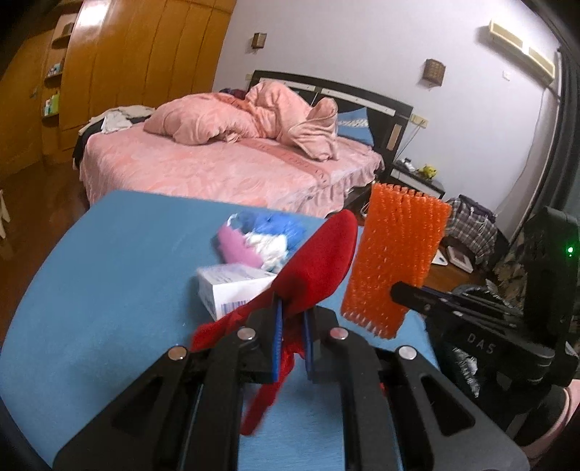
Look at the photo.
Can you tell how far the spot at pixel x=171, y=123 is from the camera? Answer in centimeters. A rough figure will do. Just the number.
79

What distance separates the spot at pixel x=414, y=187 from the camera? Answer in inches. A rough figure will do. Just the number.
62

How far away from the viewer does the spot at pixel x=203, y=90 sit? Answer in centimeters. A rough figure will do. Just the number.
263

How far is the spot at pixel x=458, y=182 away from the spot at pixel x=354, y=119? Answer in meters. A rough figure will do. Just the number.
1.14

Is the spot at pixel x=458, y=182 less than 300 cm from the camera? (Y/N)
Y.

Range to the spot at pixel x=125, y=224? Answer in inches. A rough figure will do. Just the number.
11

